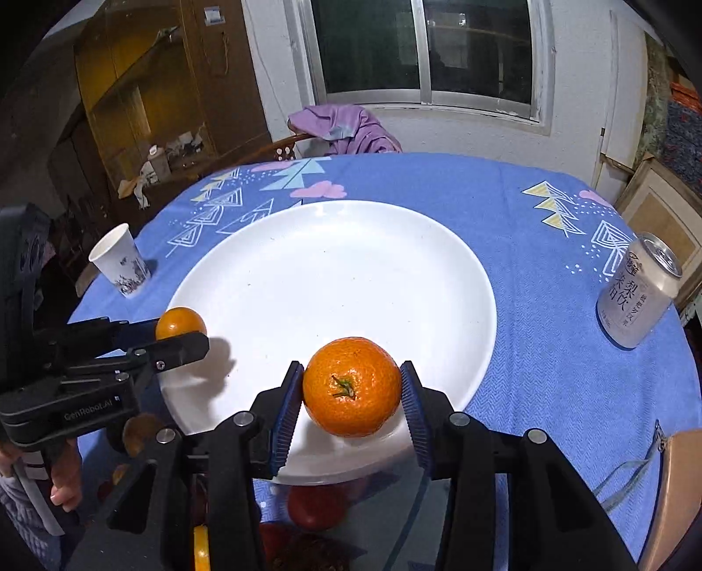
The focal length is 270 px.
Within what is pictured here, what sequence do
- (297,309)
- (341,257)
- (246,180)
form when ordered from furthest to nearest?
(246,180) > (341,257) > (297,309)

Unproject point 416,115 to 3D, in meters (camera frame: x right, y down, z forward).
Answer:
(0.285, -0.823, 0.985)

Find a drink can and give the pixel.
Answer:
(639, 292)

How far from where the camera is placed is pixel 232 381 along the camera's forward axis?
0.577 feet

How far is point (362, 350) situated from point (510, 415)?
4.48 inches

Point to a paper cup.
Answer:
[119, 266]

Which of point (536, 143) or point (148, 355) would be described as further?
point (536, 143)

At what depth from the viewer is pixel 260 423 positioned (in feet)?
0.249

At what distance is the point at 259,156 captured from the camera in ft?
3.066

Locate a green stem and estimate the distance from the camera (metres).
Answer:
[346,386], 0.105 metres

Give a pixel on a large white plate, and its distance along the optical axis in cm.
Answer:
(334,281), 23.1 cm

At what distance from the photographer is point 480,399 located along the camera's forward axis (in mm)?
153

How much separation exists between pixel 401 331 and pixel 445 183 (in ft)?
0.855

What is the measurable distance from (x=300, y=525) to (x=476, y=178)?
442 mm

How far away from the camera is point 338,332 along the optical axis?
19.6cm

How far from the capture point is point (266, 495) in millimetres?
127

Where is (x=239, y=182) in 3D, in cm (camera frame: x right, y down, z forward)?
(-21.9, -22.7, 45.7)

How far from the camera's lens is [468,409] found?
0.150m

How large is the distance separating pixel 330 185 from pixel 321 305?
0.237 m

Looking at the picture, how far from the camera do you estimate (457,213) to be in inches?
11.58

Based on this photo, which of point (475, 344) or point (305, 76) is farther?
point (305, 76)
